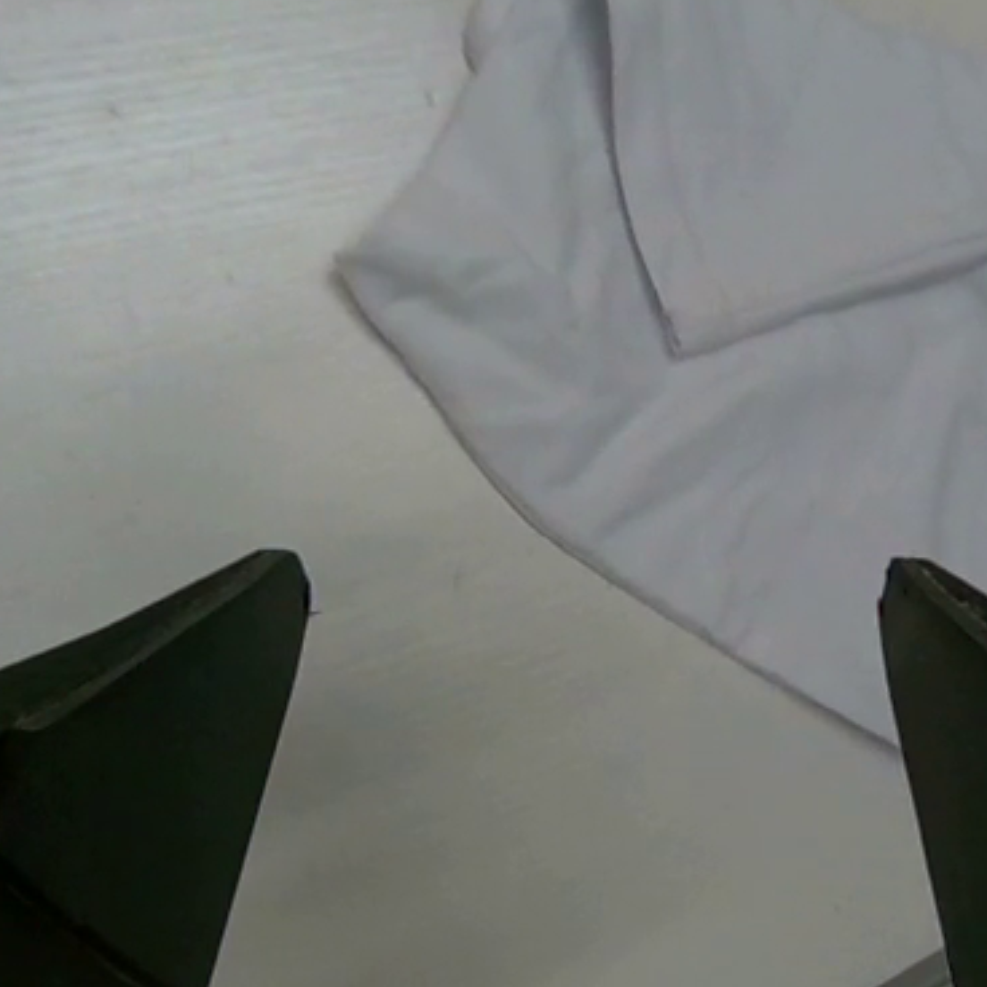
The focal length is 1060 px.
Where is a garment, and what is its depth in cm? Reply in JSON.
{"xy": [781, 291], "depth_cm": 36.9}
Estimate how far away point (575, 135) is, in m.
0.339
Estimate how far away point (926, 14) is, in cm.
38.9
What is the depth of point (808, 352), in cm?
37.4
